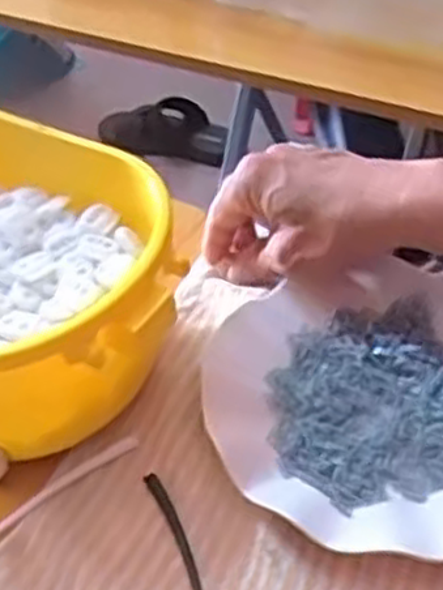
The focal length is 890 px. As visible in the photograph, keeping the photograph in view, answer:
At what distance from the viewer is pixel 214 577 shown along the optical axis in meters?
0.406

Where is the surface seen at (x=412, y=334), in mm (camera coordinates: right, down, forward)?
(104, 22, 489)

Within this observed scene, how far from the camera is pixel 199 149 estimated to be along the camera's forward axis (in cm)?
146.6

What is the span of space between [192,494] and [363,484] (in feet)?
0.271

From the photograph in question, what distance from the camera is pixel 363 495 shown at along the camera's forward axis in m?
0.422

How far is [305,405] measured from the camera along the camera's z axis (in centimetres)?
45.7

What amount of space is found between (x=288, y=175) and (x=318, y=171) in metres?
0.016

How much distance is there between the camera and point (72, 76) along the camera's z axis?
4.967 feet

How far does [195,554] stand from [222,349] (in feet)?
0.368

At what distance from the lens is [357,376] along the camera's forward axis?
0.470m

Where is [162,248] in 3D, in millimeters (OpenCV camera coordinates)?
(-28, -22, 420)

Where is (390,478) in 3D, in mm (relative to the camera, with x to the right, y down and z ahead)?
(81, 88, 429)

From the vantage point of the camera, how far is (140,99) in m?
1.519

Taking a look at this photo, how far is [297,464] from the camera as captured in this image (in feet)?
1.424

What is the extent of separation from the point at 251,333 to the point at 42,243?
4.90 inches

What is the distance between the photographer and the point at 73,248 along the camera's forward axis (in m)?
0.475

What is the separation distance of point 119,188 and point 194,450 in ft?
0.480

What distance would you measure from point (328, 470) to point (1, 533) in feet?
0.532
